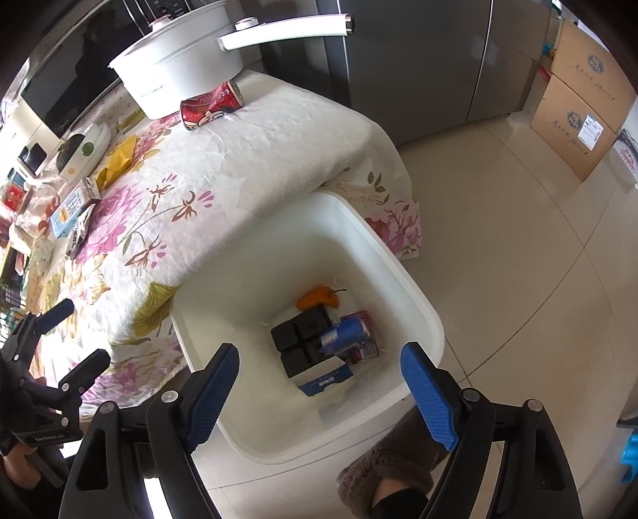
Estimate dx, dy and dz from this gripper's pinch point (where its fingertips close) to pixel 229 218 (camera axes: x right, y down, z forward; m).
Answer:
(-0.079, -0.090, 0.066)

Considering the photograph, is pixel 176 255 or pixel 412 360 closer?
pixel 412 360

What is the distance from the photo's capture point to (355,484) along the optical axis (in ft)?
1.033

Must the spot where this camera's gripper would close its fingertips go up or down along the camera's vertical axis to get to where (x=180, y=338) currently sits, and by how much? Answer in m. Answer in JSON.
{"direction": "down", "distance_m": 0.023}

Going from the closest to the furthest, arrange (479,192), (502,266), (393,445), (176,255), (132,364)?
(176,255), (132,364), (393,445), (502,266), (479,192)

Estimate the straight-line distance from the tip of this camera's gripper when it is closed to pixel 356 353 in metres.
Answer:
0.281

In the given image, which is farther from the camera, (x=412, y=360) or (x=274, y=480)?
(x=274, y=480)

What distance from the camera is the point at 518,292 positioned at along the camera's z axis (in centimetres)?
42.2

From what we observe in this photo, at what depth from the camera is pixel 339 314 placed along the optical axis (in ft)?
1.512

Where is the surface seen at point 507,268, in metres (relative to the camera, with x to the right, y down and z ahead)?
(0.426, -0.028, 0.441)

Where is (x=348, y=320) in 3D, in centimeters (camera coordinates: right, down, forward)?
(4.4, 6.3, 38.5)

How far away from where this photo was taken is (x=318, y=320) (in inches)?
16.94

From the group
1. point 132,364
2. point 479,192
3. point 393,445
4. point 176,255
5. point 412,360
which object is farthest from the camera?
point 479,192

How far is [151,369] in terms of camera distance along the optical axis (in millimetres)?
282

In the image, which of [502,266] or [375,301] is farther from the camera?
[502,266]

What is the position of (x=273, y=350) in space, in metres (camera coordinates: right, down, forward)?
(-0.090, 0.131, 0.448)

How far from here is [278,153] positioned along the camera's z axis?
21.4cm

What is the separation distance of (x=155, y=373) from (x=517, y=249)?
2.547 ft

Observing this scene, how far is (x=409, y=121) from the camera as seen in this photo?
1.501 ft

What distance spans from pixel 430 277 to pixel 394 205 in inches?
8.74

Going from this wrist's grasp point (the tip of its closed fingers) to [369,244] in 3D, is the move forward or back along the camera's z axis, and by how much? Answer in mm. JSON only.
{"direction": "forward", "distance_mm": 100}

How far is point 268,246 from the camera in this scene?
0.292 meters

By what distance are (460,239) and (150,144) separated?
0.634 meters

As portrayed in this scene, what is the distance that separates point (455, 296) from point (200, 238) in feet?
1.507

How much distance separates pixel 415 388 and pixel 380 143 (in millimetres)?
225

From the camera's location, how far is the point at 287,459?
0.172m

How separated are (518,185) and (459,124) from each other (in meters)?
0.249
